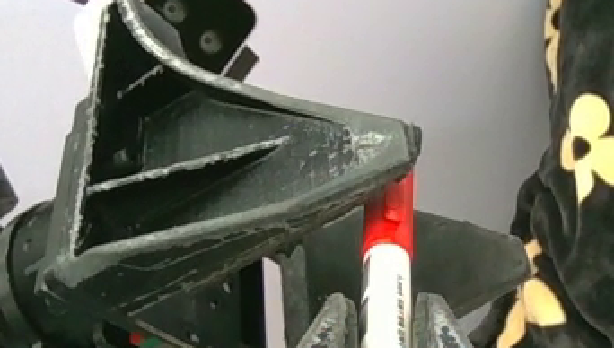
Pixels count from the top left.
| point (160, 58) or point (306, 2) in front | point (160, 58) |
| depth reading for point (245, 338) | 24.0 centimetres |
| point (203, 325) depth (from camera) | 21.3 centimetres |
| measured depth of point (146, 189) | 19.0 centimetres |
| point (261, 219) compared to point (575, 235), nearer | point (261, 219) |
